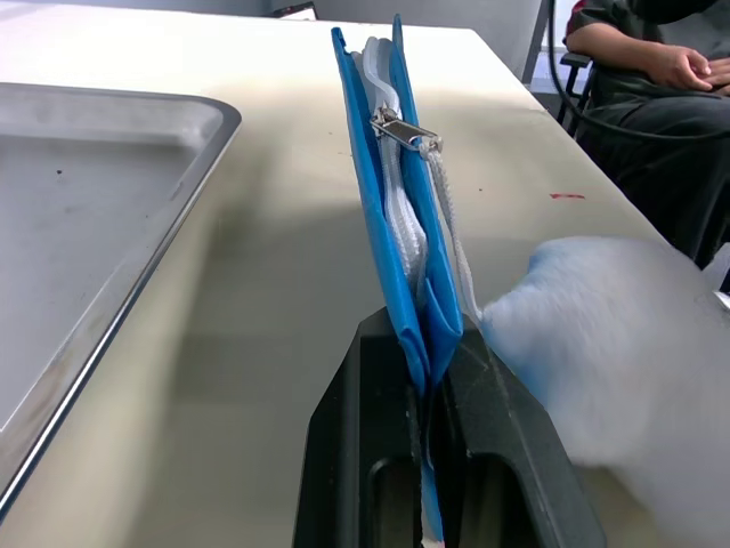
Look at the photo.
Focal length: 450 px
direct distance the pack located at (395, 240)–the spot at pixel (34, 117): 32.0 centimeters
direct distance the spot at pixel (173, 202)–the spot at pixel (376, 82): 13.0 centimeters
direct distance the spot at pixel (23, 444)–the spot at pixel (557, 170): 29.8 centimeters
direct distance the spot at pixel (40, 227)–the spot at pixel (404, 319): 22.4 centimeters
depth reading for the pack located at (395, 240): 8.6 centimeters
